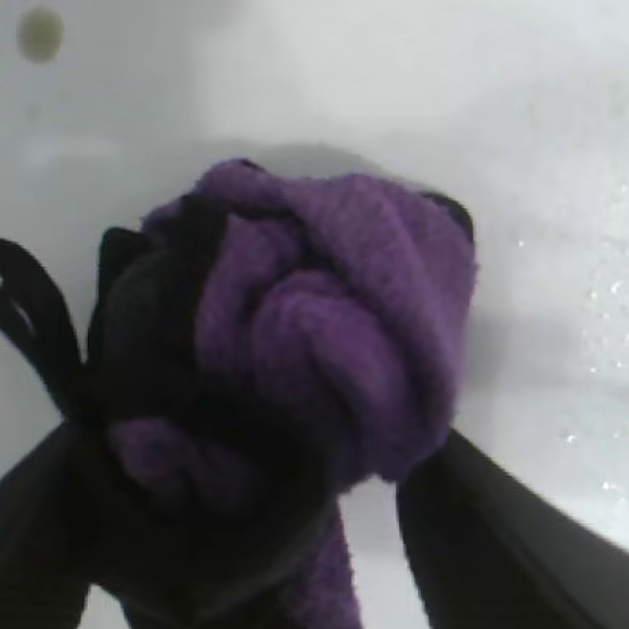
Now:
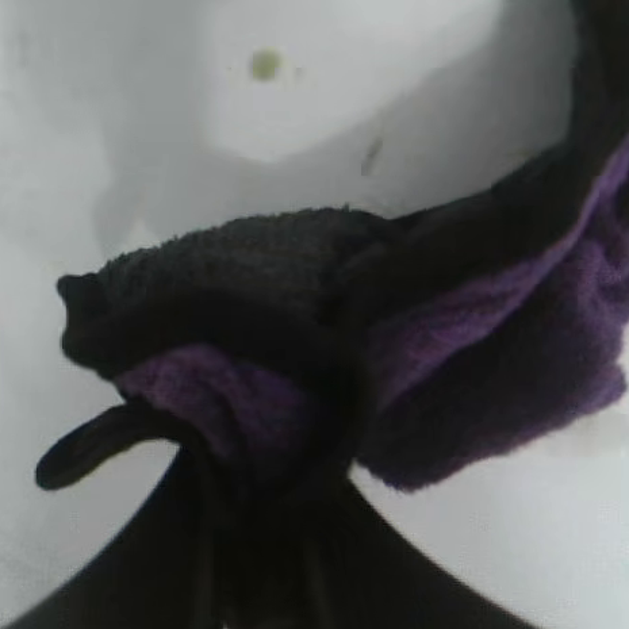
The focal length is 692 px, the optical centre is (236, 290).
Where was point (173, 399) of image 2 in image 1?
moved
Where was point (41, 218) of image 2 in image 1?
out of view
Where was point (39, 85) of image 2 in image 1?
out of view
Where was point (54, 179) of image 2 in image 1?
out of view
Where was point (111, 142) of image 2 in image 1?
out of view
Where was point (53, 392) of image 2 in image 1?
out of view
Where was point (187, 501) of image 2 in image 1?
on the gripper
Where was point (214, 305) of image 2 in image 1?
moved
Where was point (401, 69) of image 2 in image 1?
out of view
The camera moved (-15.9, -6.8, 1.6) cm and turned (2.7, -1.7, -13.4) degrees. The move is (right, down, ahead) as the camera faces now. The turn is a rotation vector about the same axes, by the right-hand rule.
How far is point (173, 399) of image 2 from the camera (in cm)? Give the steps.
Match in image 1: it moved, so can't triangulate
Depth by eye ≈ 10.0 cm
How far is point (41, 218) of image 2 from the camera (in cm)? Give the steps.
Match in image 1: out of view, so can't triangulate
Depth by eye ≈ 17.9 cm
